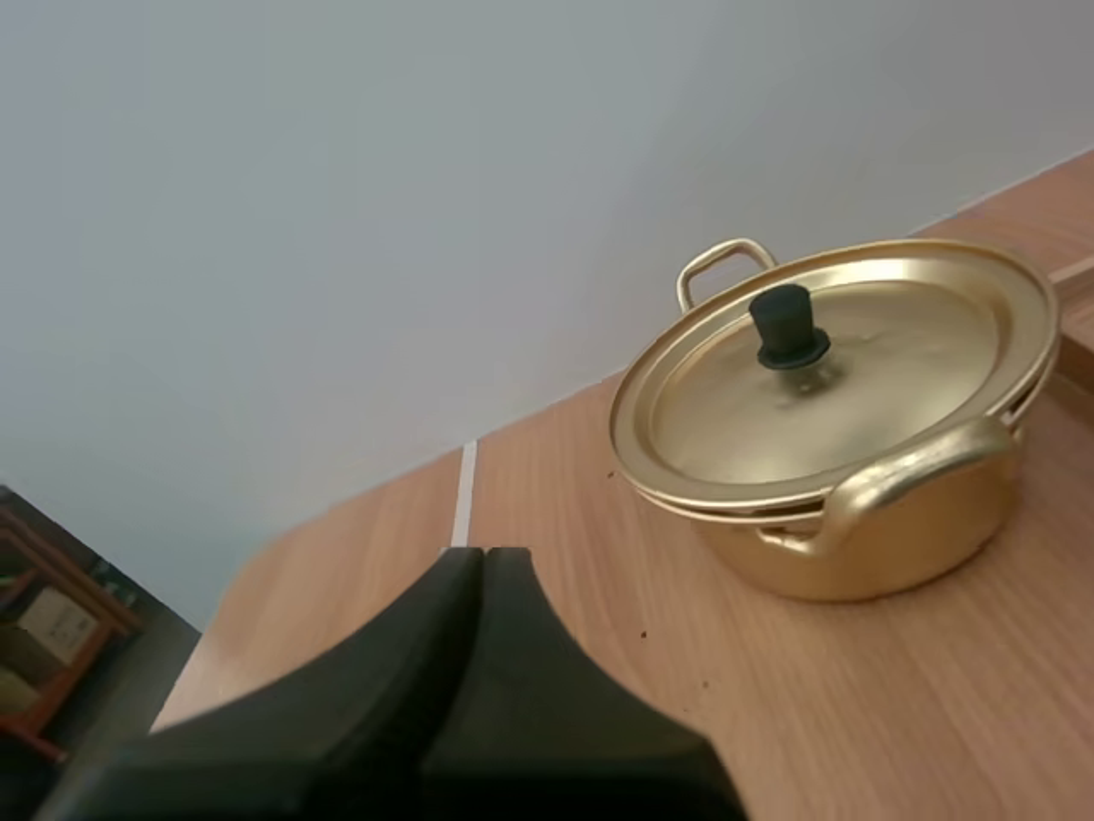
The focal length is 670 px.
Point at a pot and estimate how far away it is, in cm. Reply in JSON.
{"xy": [826, 414], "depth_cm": 23.1}
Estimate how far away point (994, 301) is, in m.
0.24
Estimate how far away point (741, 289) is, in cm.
33.5
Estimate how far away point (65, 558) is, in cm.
193.5
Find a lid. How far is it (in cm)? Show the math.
Pixel: (746, 411)
Opposite edges: (622, 465), (1037, 275)
Size in the image = √((1037 − 622)² + (465 − 275)²) = 456 px
Actual size ≈ 16.4 cm
Depth = focal length × actual size / size in the image = 670 × 16.4 / 456 = 24.1 cm
